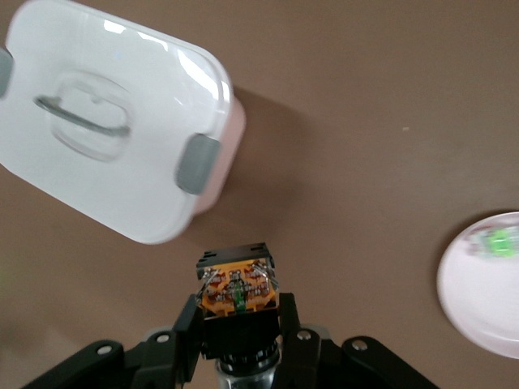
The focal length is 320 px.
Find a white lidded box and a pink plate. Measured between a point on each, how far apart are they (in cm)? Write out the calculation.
White lidded box: pixel (113, 137), depth ≈ 37.5 cm
Pink plate: pixel (478, 292), depth ≈ 40.9 cm
Gap across the image ≈ 50.4 cm
Depth gap = 40.9 - 37.5 = 3.4 cm
Straight-line distance = sqrt(gap across the image^2 + depth gap^2) = sqrt(50.4^2 + 3.4^2) = 50.5 cm
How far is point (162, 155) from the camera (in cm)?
35.8
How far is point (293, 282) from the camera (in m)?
0.482
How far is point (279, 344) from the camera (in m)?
0.148
